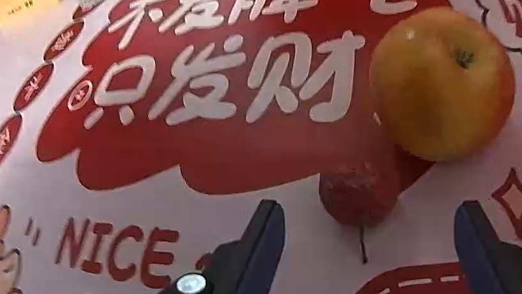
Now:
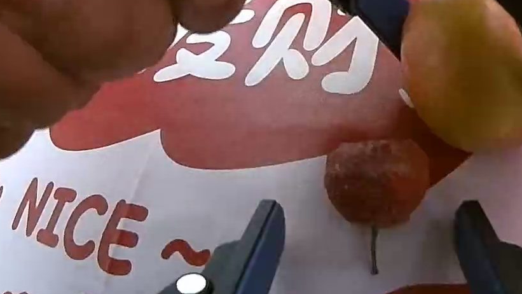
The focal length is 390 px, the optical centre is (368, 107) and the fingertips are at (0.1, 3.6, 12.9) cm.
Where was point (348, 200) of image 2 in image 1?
[339, 208]
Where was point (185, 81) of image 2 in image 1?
[195, 122]
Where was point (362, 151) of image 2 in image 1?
[347, 169]
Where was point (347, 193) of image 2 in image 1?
[338, 203]
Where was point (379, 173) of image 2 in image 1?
[361, 186]
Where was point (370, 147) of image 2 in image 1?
[353, 165]
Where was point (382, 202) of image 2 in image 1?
[366, 208]
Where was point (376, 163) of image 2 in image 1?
[359, 178]
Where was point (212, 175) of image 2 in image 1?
[228, 198]
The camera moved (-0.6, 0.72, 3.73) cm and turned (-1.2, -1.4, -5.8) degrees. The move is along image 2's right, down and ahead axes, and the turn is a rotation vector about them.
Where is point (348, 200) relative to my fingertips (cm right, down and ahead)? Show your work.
In image 1: (339, 208)
Lens distortion: small
With the camera's turn undone = (339, 208) rotated by (1.2, 1.4, 5.8) degrees = (339, 196)
Shift in x = 339 - 348 = -9 px, too small to triangulate
Depth by eye ≈ 11.4 cm
Right of the camera = (x - centre x) × depth / focal length = (348 - 368) × 11.4 / 390 = -0.6 cm
Down from the camera = (y - centre y) × depth / focal length = (200 - 107) × 11.4 / 390 = 2.7 cm
Offset = (right, down, depth) - fingertips = (-0.6, 2.7, 11.4) - (0.1, 3.6, 12.9) = (-0.7, -0.9, -1.5) cm
Between the fingers? maybe
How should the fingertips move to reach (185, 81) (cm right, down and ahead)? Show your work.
In image 1: (195, 122)
Lens distortion: large, but it has little effect on this depth
With the camera's turn undone = (195, 122) rotated by (1.2, 1.4, 5.8) degrees = (206, 97)
Shift in x = 206 - 185 = 21 px
Pixels from centre = 206 - 368 = -162 px
Depth = (focal length × move right - pixels from centre × move ahead) / shift = (390 × (-0.6) - (-162) × 3.73) / 21 = (-234 - (-604.26)) / 21 = 370.26 / 21 = 17.6 cm
Right of the camera ≈ -9.0 cm
Down from the camera ≈ -1.3 cm
Offset = (right, down, depth) - fingertips = (-9.0, -1.3, 17.6) - (0.1, 3.6, 12.9) = (-9.1, -4.9, 4.7) cm
Between the fingers? no
